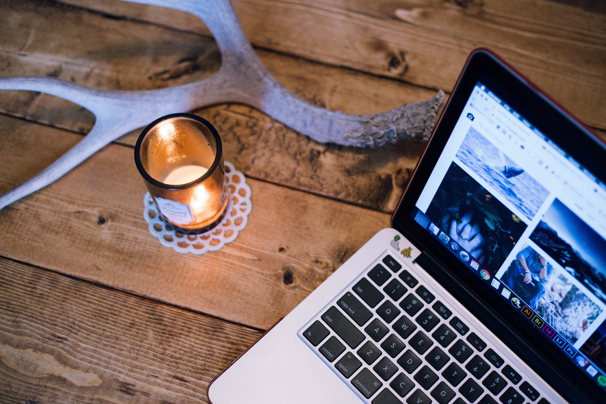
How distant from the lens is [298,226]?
0.62 m

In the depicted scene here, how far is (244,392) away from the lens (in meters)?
0.48

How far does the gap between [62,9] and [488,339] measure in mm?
888

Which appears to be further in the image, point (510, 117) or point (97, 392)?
point (97, 392)

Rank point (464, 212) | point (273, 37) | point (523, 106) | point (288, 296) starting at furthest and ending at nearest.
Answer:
point (273, 37) → point (288, 296) → point (464, 212) → point (523, 106)

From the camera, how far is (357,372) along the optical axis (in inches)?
19.0

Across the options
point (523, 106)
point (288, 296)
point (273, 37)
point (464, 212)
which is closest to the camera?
point (523, 106)

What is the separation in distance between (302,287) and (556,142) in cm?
37

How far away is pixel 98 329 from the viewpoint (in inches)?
21.5

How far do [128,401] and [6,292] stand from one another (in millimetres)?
237

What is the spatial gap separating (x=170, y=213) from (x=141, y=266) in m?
0.11

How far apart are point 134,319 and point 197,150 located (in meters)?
0.25

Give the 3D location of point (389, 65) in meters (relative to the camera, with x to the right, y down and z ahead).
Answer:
(0.16, -0.25, 0.73)

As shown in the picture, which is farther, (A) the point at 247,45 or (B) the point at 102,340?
(A) the point at 247,45

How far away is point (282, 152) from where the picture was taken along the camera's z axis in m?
0.66

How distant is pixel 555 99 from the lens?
0.71m

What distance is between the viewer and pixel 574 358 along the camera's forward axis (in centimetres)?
44

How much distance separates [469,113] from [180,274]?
17.1 inches

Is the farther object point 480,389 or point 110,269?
point 110,269

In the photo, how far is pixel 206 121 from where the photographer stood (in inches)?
21.0

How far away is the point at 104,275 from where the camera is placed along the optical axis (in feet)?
1.89

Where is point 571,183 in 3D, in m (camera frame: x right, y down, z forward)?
(0.25, -0.02, 0.37)

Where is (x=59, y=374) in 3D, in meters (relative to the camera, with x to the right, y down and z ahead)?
(-0.31, 0.22, 0.52)
